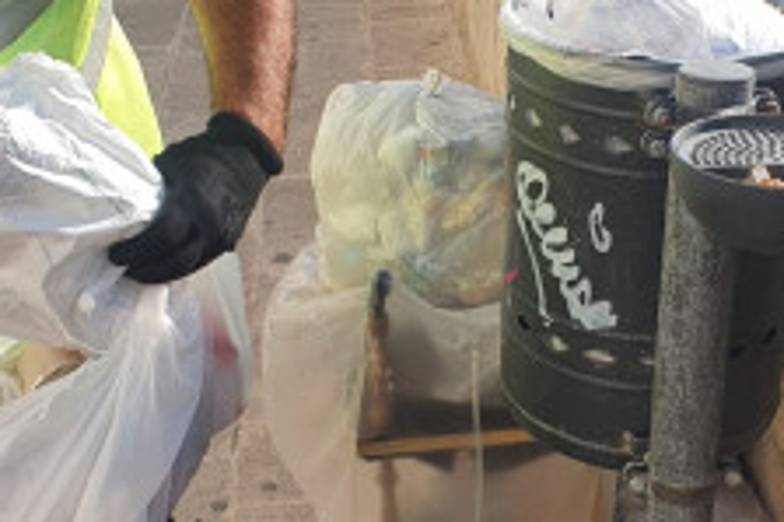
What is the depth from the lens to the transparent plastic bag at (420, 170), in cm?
222.9
